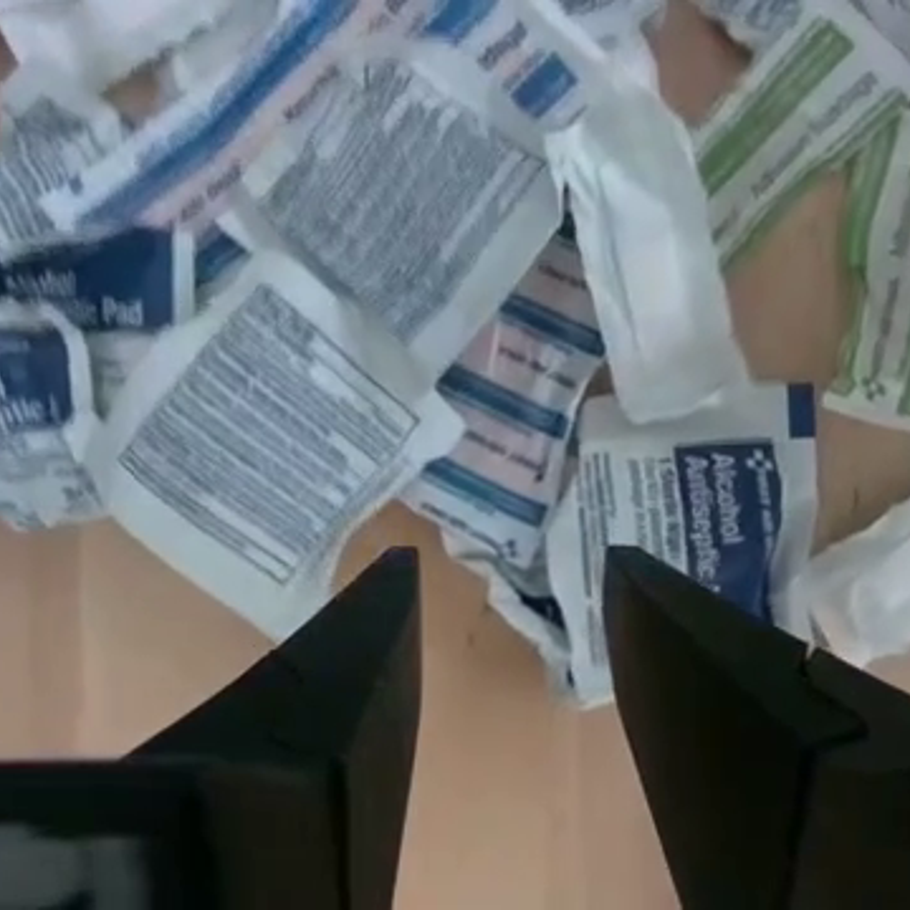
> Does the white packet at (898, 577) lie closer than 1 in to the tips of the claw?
no
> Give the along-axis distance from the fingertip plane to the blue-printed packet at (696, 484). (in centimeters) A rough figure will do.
4
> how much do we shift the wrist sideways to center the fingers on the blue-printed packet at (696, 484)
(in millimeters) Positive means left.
-31
